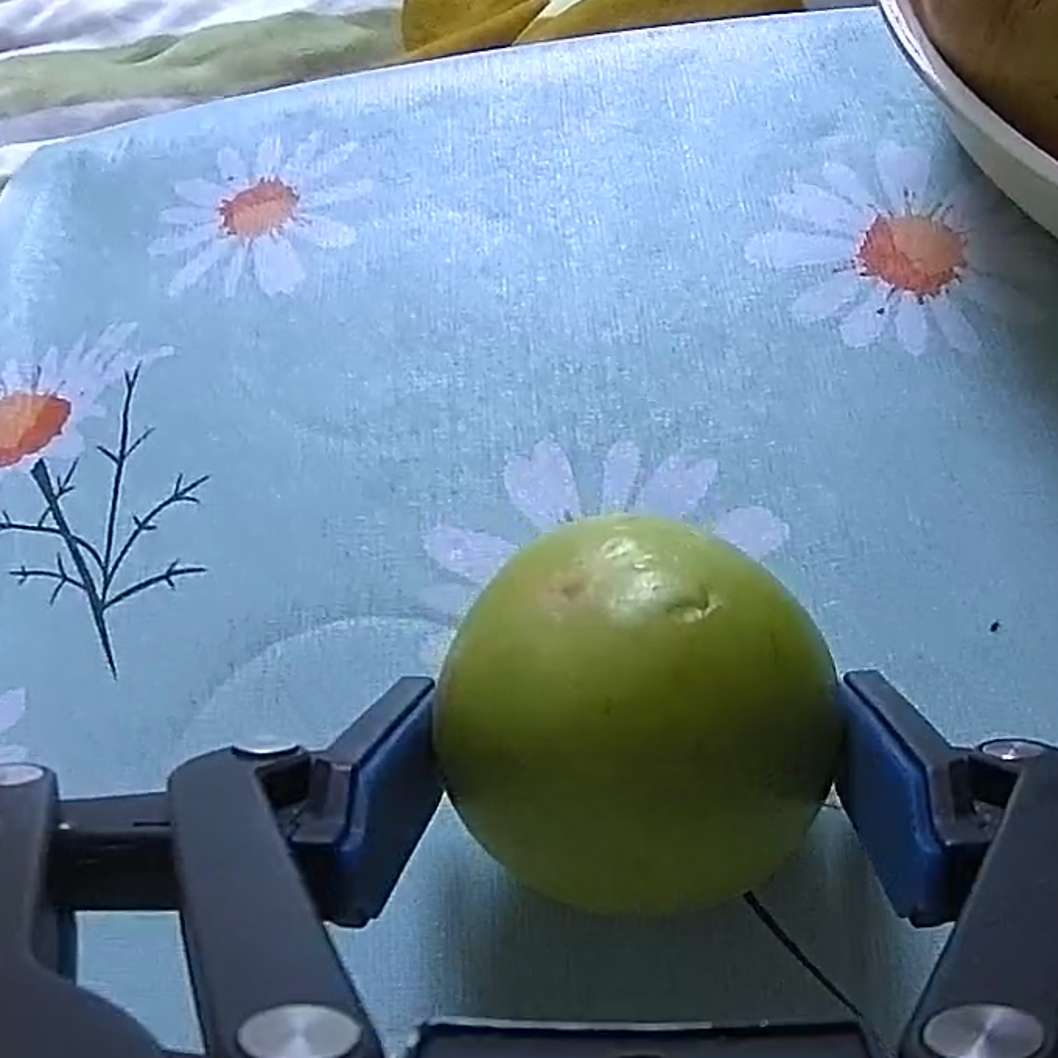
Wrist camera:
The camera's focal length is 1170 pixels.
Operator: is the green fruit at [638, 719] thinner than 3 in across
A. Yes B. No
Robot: A.
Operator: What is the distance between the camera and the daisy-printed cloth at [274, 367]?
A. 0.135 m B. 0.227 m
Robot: B.
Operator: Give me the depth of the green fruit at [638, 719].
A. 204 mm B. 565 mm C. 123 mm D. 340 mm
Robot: C.
